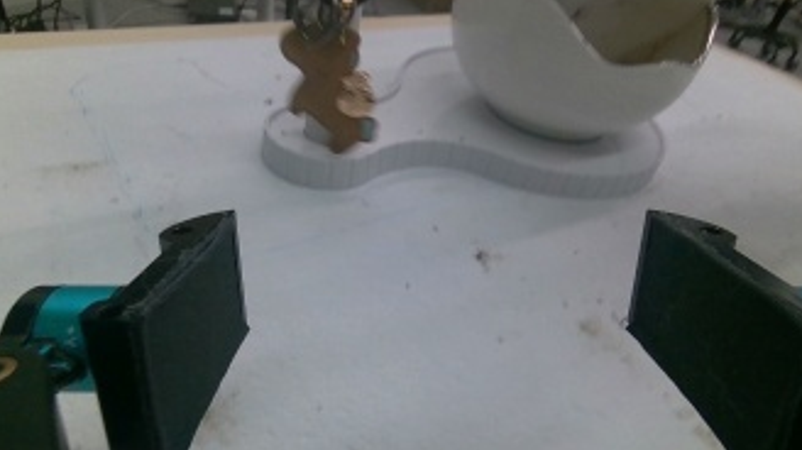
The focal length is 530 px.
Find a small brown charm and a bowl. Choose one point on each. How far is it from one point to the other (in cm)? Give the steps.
Small brown charm: pixel (326, 84), depth ≈ 23.5 cm
Bowl: pixel (558, 55), depth ≈ 24.5 cm
Offset in the image plane ≈ 10.7 cm
Depth offset = 24.5 − 23.5 = 1.0 cm
Straight-line distance = √(offset in the image plane² + depth offset²) = √(10.7² + 1.0²) = 10.7 cm
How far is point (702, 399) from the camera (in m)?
0.085
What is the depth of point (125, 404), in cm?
7.0
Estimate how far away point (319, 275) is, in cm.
20.3
